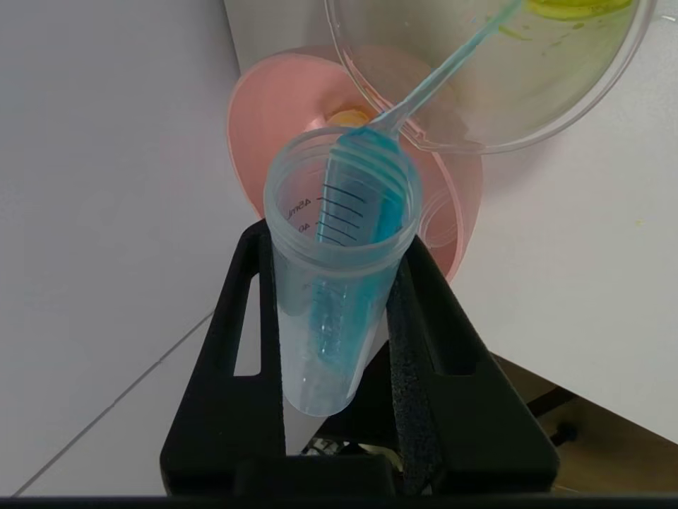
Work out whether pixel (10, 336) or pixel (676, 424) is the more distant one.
Pixel (676, 424).
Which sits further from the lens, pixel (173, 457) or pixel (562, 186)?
Pixel (562, 186).
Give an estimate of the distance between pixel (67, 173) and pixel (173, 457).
Roughly 24.5 centimetres.
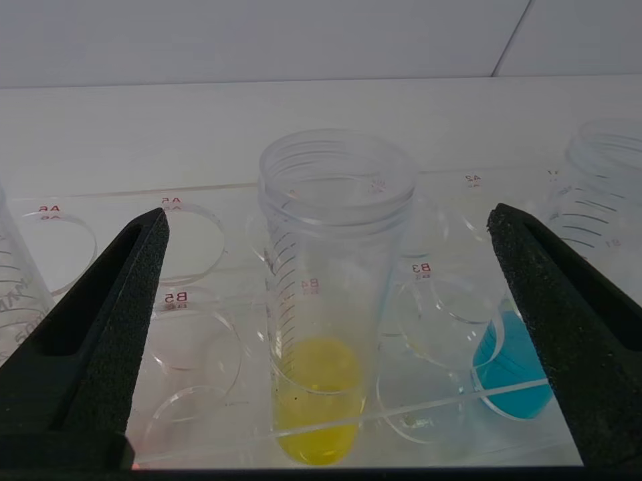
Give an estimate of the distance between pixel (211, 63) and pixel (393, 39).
Roughly 15.9 centimetres.
